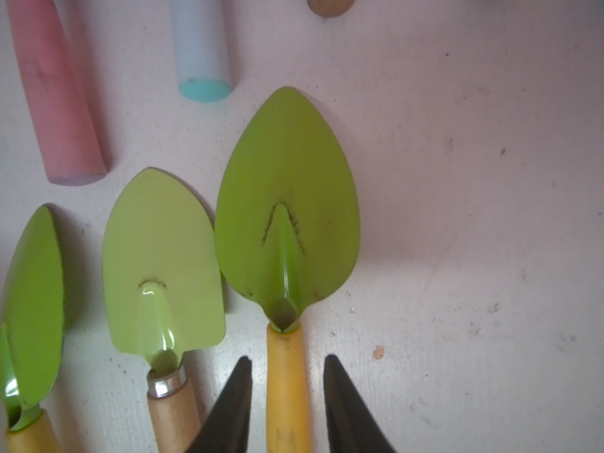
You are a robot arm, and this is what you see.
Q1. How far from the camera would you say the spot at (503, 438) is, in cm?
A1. 14.8 centimeters.

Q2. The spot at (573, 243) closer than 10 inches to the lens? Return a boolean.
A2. True

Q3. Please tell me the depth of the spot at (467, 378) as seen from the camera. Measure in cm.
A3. 14.6 centimeters.

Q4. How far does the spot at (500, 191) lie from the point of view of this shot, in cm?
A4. 13.6 centimeters.

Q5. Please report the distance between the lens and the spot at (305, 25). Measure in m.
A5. 0.131 meters.

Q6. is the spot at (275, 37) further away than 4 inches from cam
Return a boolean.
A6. True

